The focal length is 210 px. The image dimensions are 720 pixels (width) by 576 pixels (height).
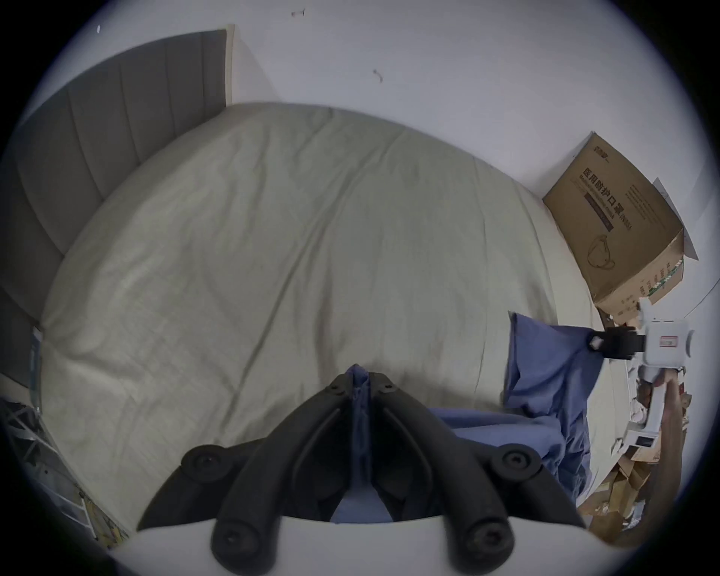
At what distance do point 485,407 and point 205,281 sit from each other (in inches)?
14.50

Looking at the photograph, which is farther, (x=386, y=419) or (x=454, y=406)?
(x=454, y=406)

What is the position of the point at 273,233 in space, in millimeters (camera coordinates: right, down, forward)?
(-112, -73, 258)

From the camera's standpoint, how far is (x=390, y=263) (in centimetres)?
27.8

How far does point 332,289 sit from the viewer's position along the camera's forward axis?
0.784 ft

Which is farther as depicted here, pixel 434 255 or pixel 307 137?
pixel 307 137

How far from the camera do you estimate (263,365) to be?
0.601 feet

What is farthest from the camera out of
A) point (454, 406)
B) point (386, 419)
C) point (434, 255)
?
point (434, 255)

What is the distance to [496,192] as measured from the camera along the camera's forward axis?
526 mm

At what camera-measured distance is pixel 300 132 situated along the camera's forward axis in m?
0.427

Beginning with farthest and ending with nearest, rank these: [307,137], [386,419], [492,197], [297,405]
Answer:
[492,197] > [307,137] > [297,405] > [386,419]

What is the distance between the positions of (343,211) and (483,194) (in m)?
0.422

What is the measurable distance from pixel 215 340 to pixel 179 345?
0.148ft

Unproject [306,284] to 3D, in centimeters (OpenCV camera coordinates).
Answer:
(-6.0, -0.5, 23.4)

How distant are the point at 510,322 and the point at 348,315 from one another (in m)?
0.257

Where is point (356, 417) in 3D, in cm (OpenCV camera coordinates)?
(-0.2, 6.0, 8.9)

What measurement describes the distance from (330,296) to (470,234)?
295mm

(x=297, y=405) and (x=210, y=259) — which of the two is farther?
(x=210, y=259)

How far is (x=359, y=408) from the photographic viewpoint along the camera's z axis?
0.090 metres

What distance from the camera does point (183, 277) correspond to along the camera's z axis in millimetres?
200

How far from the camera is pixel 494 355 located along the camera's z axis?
9.69 inches

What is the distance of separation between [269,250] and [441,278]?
0.232m

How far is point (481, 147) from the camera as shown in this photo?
2.155 ft
